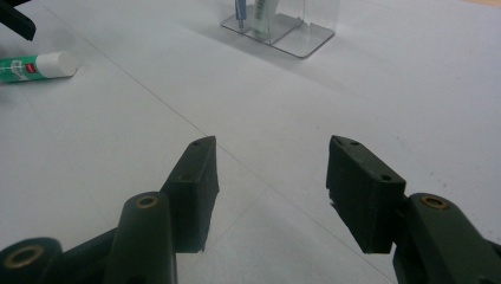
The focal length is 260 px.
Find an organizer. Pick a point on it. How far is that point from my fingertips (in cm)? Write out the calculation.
Where the fingertips would meet: at (270, 156), depth ≈ 11.2 cm
Organizer: at (291, 25), depth ≈ 23.0 cm
Ahead = object depth - fingertip depth = 23.0 - 11.2 = 11.8 cm
Right of the fingertips ≈ 2.8 cm
Down from the fingertips ≈ -11.1 cm
Straight-line distance = sqrt(ahead^2 + right^2 + down^2) = sqrt(11.8^2 + 2.8^2 + (-11.1)^2) = 16.4 cm
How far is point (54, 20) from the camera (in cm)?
38.2
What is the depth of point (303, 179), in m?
0.174
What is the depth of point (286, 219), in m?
0.158
